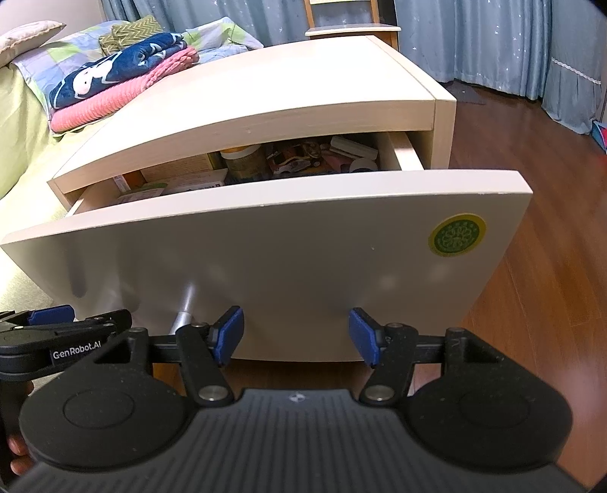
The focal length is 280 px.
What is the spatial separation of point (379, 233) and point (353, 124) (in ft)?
0.307

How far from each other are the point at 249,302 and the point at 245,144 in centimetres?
10.4

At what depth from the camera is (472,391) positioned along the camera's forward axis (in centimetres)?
5.2

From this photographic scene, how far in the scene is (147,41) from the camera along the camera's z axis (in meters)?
0.601

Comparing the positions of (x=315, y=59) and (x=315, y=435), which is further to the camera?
(x=315, y=59)

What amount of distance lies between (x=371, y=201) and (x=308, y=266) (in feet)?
0.132

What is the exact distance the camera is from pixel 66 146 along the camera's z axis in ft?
1.757

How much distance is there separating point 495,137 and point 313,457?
1.278 metres

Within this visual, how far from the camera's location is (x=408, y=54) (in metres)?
1.163

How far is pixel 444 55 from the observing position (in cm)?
108.6

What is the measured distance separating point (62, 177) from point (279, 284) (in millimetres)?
262

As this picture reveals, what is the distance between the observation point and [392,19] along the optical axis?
37.51 inches

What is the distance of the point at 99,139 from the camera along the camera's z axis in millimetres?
237

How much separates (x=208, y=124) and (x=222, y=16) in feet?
4.722

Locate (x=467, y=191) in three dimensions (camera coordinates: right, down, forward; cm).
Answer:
(6.0, -2.1, 8.9)

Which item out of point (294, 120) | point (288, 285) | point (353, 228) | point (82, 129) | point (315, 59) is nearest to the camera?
point (353, 228)

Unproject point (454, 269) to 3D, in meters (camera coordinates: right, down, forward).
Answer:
(0.071, 0.009, 0.118)

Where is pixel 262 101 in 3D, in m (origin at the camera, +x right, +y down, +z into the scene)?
(-0.026, -0.102, 0.176)

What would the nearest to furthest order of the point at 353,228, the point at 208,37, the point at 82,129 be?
the point at 353,228
the point at 82,129
the point at 208,37

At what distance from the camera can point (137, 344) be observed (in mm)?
76

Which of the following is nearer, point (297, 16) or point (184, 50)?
point (184, 50)

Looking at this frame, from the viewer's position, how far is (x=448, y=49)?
3.487 feet

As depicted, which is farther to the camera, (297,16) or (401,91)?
(297,16)
